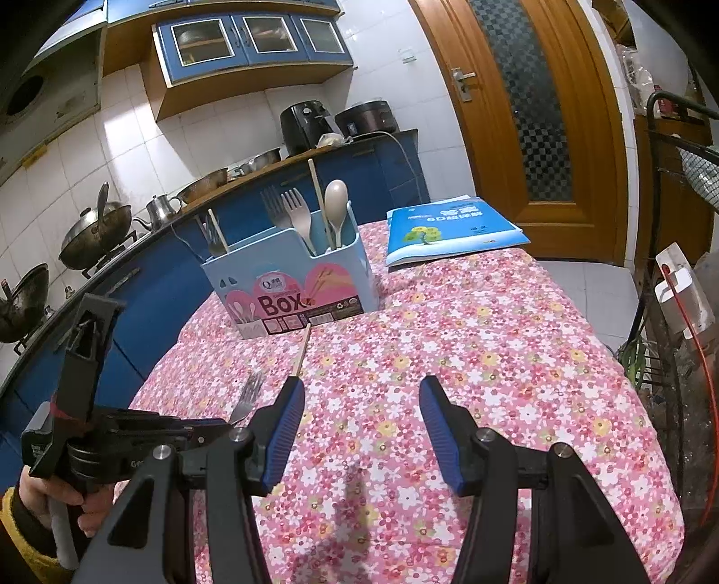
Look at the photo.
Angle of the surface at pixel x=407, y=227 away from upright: 87°
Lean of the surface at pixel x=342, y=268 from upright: 4°
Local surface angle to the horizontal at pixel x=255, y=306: 88°
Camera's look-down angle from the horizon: 28°
